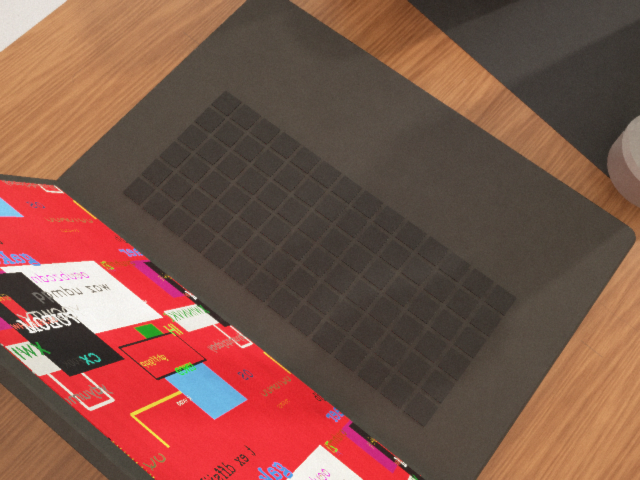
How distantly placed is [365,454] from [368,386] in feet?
0.196

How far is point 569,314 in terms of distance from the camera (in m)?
0.517

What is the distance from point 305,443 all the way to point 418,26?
36.7 cm

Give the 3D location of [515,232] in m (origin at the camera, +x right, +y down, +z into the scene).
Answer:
(0.139, -0.005, 0.539)

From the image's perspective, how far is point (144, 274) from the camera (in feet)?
1.575

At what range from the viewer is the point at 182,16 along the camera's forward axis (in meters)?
0.613

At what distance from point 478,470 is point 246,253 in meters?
0.208

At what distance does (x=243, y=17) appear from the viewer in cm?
60.1

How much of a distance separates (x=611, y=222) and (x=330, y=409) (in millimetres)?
247

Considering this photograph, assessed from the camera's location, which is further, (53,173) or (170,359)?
(53,173)

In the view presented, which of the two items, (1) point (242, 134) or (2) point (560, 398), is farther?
(1) point (242, 134)

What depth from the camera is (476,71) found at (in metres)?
0.605

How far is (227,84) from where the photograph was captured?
22.68 inches

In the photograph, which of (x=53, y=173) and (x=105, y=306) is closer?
(x=105, y=306)

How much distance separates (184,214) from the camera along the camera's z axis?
0.532 metres

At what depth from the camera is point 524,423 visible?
49.9cm

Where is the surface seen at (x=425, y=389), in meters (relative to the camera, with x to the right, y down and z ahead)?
(0.069, 0.097, 0.492)
